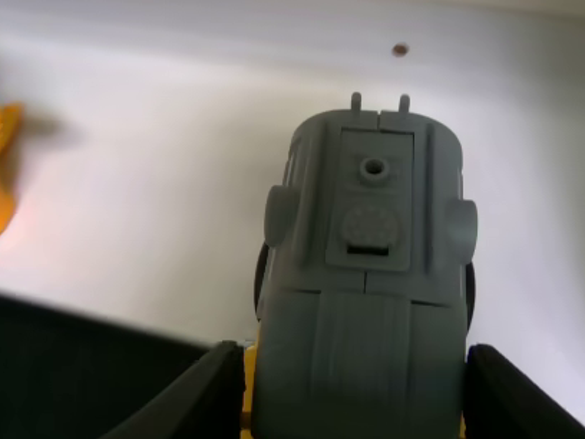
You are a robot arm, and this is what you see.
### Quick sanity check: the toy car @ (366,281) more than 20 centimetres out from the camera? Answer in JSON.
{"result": false}

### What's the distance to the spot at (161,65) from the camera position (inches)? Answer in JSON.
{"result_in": 10}

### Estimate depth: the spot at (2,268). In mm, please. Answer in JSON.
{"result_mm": 207}

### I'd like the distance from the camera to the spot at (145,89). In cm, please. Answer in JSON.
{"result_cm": 24}

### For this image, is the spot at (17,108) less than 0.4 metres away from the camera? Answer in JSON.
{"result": true}

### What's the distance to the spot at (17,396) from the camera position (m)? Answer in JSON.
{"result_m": 0.18}

